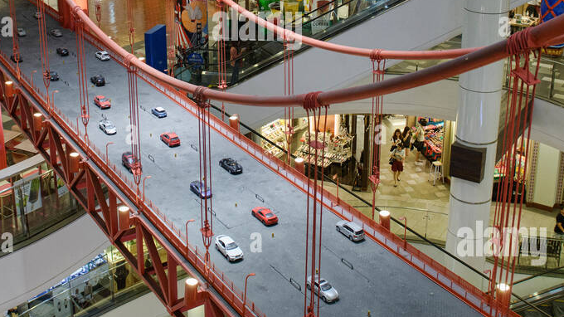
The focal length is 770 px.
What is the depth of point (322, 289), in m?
5.879
